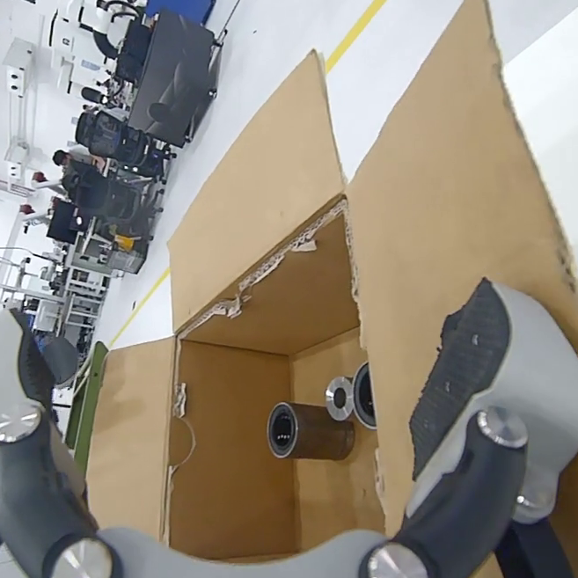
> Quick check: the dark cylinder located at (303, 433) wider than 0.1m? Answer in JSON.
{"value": false}
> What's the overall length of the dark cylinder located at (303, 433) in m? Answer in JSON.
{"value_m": 0.086}
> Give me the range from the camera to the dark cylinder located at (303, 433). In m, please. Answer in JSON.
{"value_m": 0.401}
